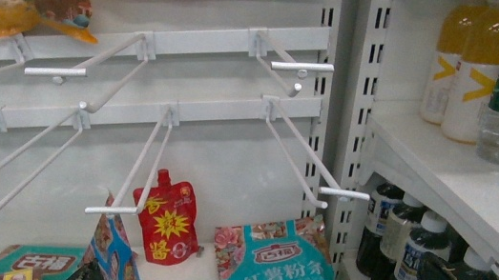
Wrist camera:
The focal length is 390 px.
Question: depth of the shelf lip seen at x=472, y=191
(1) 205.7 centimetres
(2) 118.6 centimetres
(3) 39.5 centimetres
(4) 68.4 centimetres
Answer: 3

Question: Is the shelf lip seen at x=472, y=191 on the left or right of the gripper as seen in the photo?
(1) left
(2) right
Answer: 2

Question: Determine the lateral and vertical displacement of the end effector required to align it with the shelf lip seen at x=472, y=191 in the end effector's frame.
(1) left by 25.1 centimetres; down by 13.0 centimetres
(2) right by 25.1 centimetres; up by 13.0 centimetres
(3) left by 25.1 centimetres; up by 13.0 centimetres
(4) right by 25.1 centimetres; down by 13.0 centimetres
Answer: 4

